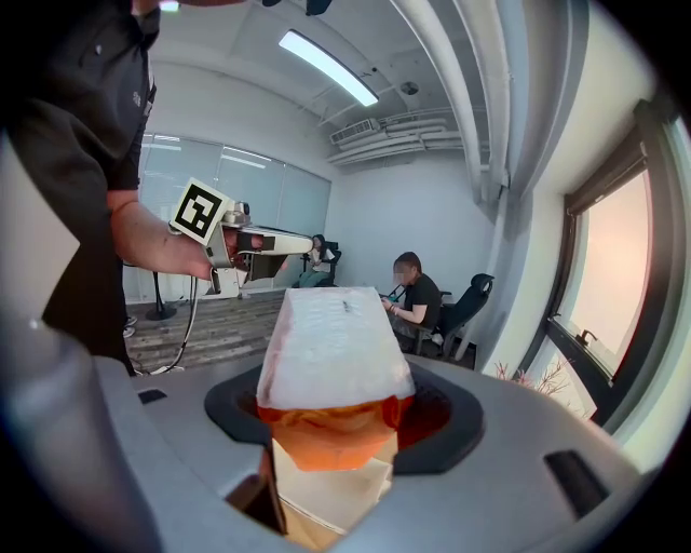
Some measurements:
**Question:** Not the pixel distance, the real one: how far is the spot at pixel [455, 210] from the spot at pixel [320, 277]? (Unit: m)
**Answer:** around 2.30 m

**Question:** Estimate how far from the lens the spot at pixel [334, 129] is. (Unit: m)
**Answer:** around 2.80 m

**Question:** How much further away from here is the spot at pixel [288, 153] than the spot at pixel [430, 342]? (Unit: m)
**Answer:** around 1.16 m

